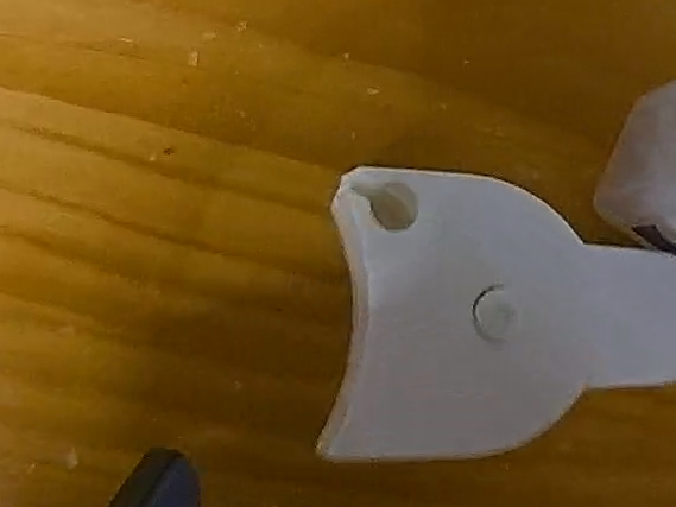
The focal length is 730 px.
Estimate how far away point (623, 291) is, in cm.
14.4
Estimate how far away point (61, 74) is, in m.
0.132
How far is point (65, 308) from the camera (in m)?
0.129
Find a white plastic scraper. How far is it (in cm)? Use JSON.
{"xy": [492, 312], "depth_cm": 13.4}
